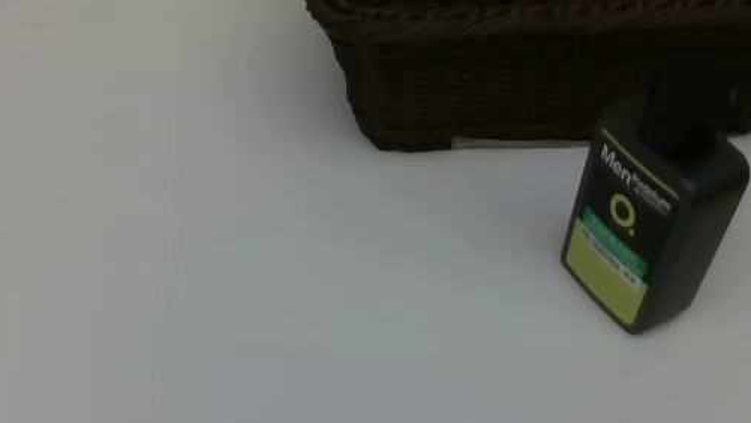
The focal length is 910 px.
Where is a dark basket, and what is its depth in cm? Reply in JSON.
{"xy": [556, 65], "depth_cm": 46.5}
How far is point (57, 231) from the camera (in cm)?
48.4
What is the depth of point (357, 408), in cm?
41.3
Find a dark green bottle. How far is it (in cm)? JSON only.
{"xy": [654, 216], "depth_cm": 38.0}
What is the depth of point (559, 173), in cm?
51.1
